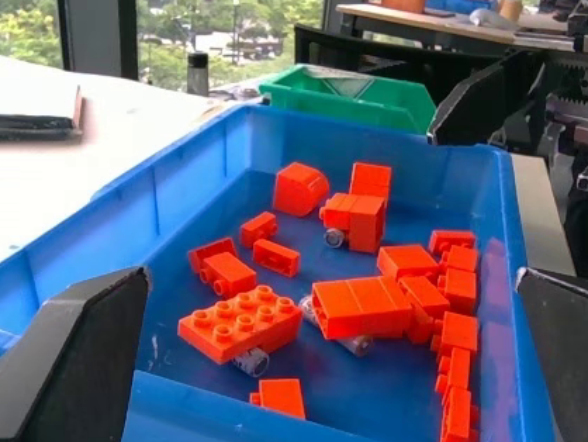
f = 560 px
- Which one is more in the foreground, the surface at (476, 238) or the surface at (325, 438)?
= surface at (325, 438)
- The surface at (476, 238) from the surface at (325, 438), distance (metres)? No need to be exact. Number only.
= 0.26
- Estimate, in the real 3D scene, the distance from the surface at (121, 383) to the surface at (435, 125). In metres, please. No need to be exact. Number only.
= 0.18
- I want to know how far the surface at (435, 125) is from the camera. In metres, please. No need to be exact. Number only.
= 0.23
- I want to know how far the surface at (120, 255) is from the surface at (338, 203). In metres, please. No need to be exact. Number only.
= 0.16
